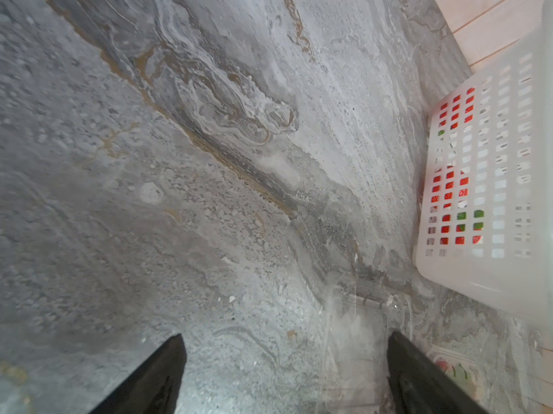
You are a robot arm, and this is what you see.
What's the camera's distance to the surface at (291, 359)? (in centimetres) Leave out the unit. 15
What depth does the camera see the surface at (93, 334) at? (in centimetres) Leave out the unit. 10
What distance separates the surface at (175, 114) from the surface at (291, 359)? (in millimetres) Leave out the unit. 160
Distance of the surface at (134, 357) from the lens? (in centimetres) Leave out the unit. 11
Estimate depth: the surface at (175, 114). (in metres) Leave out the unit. 0.13
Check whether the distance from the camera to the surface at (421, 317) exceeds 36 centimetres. no
